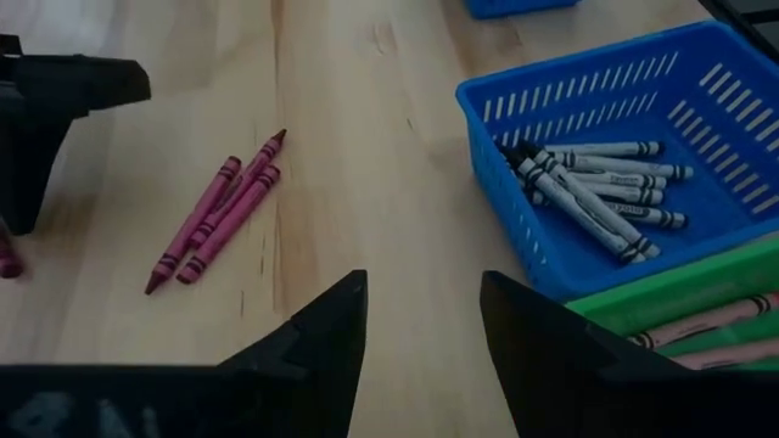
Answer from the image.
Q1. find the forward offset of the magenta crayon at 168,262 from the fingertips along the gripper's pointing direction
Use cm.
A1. About 9.2 cm.

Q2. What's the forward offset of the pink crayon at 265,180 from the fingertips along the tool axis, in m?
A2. About 0.129 m.

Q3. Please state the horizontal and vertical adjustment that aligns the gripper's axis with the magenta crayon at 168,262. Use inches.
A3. Left by 5.1 in and down by 1.4 in.

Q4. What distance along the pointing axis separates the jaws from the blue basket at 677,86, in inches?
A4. About 5.7 in.

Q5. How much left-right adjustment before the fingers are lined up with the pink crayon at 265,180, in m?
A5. Left by 0.085 m.

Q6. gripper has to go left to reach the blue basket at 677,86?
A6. No.

